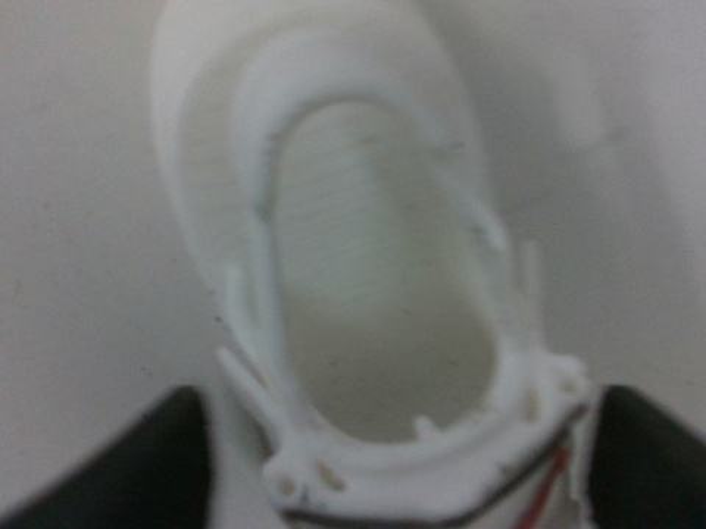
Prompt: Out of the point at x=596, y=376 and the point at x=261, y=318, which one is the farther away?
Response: Between the point at x=596, y=376 and the point at x=261, y=318, the one lying at greater depth is the point at x=596, y=376.

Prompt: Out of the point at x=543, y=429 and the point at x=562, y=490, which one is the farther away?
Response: Between the point at x=543, y=429 and the point at x=562, y=490, the one lying at greater depth is the point at x=562, y=490.

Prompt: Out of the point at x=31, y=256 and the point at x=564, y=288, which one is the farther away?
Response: Between the point at x=31, y=256 and the point at x=564, y=288, the one lying at greater depth is the point at x=564, y=288.

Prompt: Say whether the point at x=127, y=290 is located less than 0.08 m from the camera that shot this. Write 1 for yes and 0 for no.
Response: 0

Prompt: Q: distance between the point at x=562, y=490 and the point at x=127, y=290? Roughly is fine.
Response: The straight-line distance between the point at x=562, y=490 and the point at x=127, y=290 is 0.10 m.

